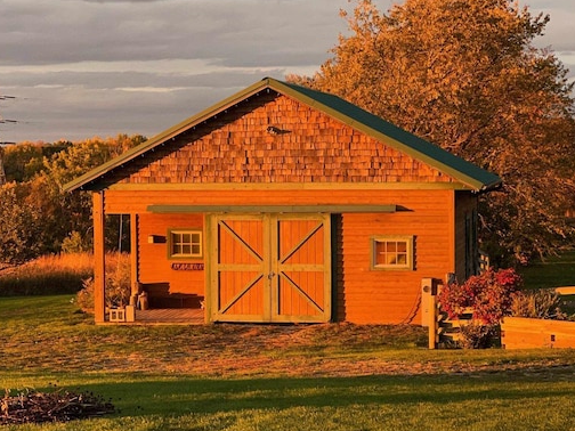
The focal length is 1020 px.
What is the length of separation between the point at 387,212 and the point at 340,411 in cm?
1230

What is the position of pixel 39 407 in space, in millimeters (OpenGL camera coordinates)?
(-2991, -2316, -12348)

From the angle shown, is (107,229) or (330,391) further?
(107,229)

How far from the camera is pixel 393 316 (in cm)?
2466

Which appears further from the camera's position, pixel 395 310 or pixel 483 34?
pixel 483 34

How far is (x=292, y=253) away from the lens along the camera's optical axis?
2476 centimetres

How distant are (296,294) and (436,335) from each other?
501 cm

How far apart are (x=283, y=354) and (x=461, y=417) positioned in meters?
8.81

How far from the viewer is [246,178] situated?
81.9 ft

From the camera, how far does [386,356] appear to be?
19.1 meters

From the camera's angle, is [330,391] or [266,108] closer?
[330,391]

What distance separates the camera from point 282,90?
24.3 m

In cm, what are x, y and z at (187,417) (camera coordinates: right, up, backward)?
(-118, -239, -1213)

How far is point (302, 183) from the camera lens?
24665mm

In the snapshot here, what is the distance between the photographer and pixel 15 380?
651 inches

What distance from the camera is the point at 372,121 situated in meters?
28.4

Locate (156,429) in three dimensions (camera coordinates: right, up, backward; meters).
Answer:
(-1.47, -2.41, -11.54)

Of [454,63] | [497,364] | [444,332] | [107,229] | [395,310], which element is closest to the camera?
[497,364]

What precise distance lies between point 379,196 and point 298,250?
2342 mm

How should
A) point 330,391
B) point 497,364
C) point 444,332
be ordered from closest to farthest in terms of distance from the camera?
1. point 330,391
2. point 497,364
3. point 444,332

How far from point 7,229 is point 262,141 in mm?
13189

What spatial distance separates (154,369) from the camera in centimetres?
1863

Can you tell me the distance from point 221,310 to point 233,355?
14.9 ft
